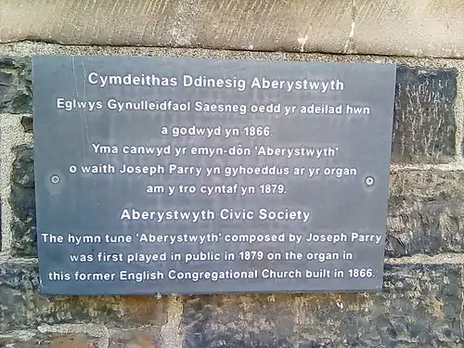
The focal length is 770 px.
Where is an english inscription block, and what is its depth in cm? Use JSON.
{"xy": [209, 174], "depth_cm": 98.2}
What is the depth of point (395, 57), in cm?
102.2
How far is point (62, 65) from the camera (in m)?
0.962
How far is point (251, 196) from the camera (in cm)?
99.0
